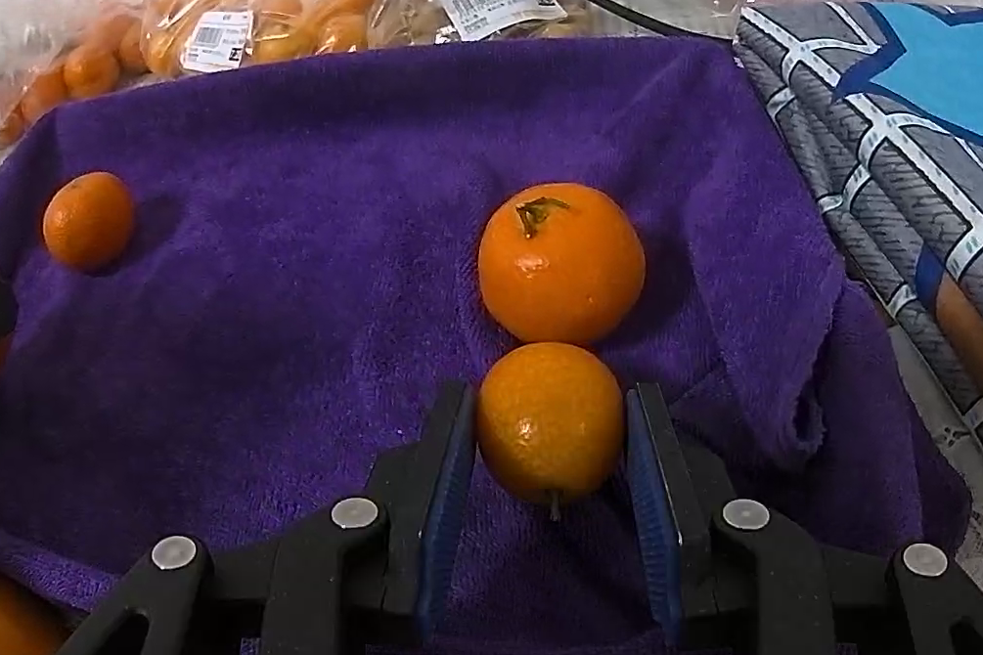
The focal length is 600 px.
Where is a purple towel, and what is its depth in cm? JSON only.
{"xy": [286, 312], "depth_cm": 17.2}
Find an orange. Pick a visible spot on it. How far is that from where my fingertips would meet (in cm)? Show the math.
Where the fingertips would meet: pixel (555, 413), depth ≈ 12.9 cm
Orange: pixel (563, 267), depth ≈ 13.9 cm
Ahead = object depth - fingertip depth = 13.9 - 12.9 = 1.0 cm
Right of the fingertips ≈ 0.2 cm
Down from the fingertips ≈ -3.2 cm
Straight-line distance = sqrt(ahead^2 + right^2 + down^2) = sqrt(1.0^2 + 0.2^2 + (-3.2)^2) = 3.4 cm
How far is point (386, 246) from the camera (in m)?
0.189
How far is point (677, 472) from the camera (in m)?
0.088
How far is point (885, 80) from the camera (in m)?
0.169
